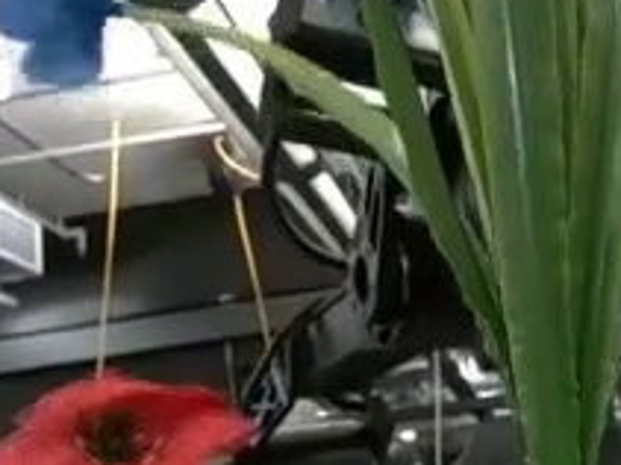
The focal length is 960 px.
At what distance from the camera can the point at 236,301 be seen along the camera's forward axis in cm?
495.7

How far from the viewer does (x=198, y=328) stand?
194.43 inches

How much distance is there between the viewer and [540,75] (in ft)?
0.302

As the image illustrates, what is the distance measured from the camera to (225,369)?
4.905m

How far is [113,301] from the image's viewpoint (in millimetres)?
5021
